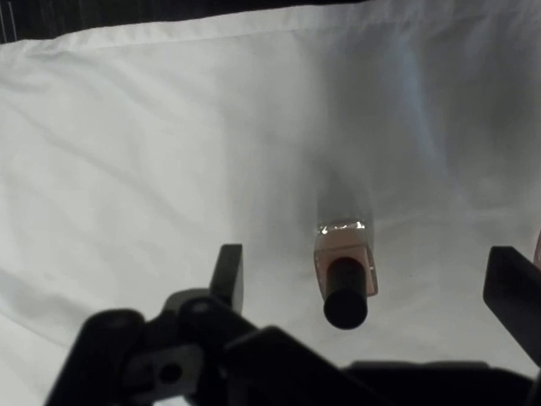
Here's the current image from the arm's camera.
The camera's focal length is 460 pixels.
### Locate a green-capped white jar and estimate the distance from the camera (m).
not found

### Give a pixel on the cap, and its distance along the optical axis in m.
<345, 307>, 0.177 meters

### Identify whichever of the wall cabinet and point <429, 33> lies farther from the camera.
no wall cabinet visible

